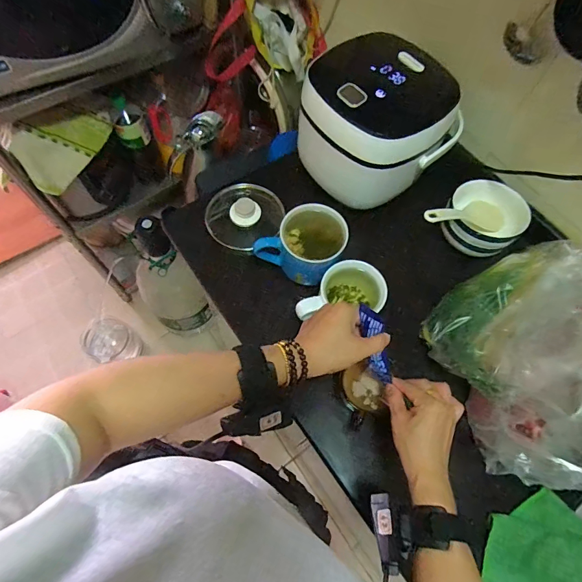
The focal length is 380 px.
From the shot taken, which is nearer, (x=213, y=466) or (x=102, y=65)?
(x=213, y=466)

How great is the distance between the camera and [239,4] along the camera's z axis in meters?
0.758

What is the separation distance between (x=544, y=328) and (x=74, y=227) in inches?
40.59

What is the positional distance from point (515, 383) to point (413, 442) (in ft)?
0.513

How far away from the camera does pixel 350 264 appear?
0.542m

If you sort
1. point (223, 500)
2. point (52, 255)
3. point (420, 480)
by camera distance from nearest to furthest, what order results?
point (223, 500) → point (420, 480) → point (52, 255)

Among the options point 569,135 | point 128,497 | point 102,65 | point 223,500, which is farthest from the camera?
point 102,65

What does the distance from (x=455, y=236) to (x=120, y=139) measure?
30.63 inches

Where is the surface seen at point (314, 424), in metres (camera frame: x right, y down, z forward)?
(0.033, 0.192, 0.554)

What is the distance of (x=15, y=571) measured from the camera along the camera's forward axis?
0.153m

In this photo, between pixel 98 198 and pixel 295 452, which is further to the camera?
pixel 295 452

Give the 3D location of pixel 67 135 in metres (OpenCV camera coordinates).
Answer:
(-0.472, -0.328, 0.811)

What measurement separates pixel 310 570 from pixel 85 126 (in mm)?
922

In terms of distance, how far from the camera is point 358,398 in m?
0.521

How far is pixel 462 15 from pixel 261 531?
0.769 metres

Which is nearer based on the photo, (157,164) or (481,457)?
(481,457)

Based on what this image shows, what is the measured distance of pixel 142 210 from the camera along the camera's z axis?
1.090m

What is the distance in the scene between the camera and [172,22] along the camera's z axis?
0.739 metres

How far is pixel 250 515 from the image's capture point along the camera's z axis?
9.03 inches

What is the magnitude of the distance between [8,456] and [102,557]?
0.087 meters

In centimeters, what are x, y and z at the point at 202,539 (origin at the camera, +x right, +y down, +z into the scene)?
(-4.6, 13.0, 20.0)

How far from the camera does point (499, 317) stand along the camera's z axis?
1.804 ft

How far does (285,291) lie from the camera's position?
2.143 feet
